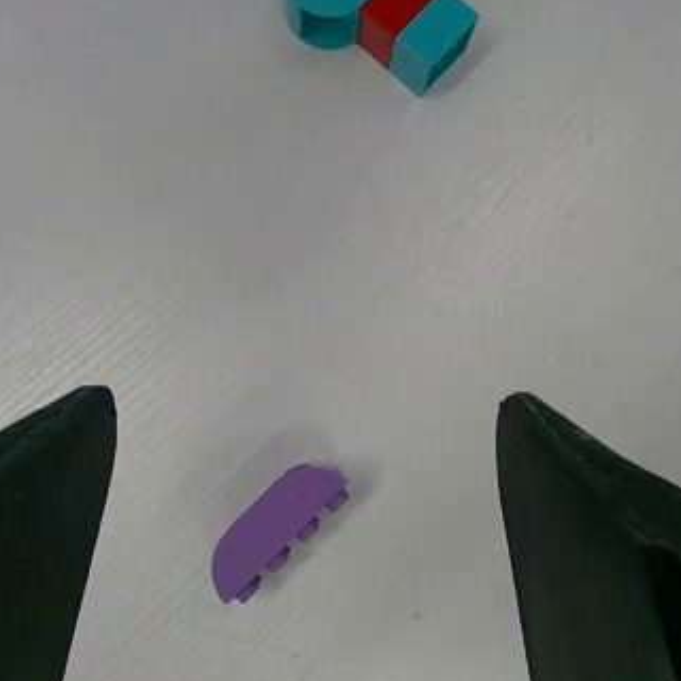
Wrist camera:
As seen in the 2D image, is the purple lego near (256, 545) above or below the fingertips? below
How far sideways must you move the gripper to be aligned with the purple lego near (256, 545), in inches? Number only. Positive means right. -0.9
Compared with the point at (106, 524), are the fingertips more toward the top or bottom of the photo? top
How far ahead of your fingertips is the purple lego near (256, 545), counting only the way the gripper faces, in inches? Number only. 1.8
